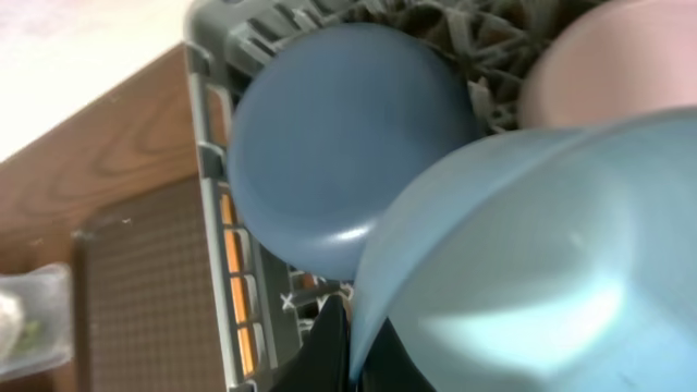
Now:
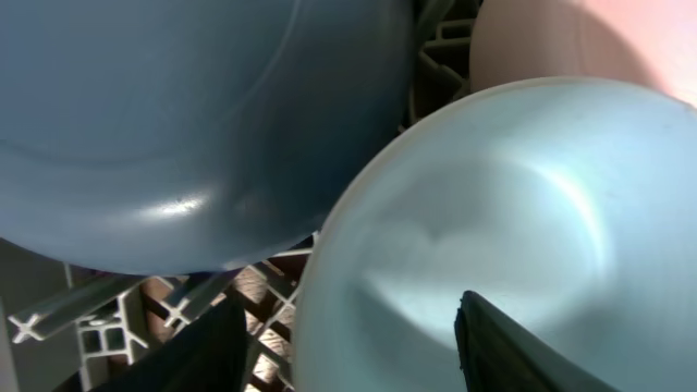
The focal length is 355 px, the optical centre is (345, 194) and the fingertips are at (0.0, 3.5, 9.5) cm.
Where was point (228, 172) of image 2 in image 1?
[364, 219]
